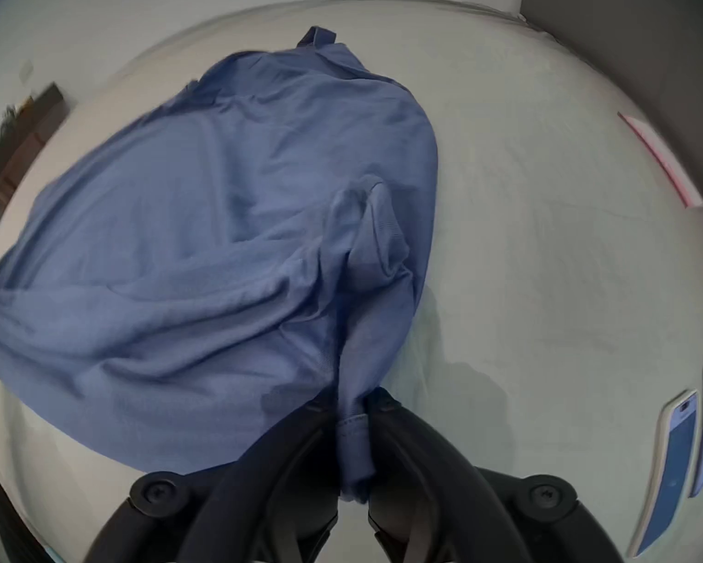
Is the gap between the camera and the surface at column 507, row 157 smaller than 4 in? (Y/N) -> N.
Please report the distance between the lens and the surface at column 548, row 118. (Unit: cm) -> 19.6
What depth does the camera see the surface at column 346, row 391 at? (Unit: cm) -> 10.1
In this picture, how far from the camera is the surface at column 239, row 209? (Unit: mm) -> 160
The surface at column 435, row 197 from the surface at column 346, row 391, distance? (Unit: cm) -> 12.3
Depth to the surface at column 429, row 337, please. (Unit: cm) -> 12.3
